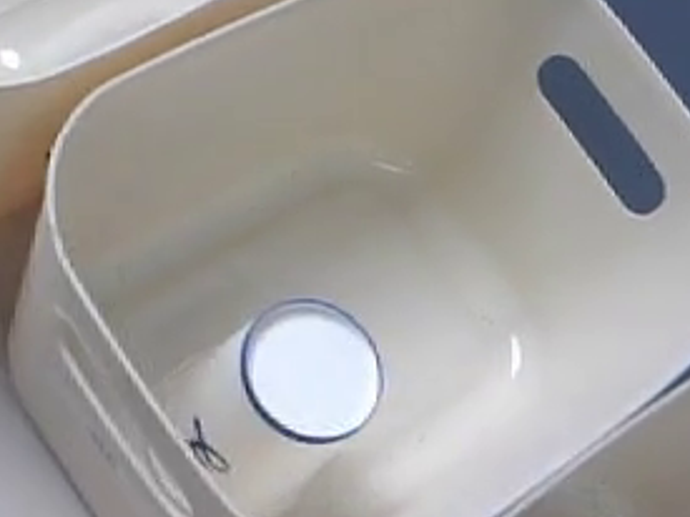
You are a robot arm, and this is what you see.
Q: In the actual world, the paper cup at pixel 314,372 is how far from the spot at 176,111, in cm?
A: Roughly 10.2 cm.
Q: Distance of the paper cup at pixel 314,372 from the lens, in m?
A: Roughly 0.429 m.
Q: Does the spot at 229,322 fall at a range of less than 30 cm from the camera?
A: No.
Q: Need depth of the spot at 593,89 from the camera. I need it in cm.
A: Roughly 52.3 cm.
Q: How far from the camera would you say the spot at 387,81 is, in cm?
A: Roughly 52.0 cm.
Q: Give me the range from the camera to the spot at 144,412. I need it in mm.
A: Roughly 346 mm.
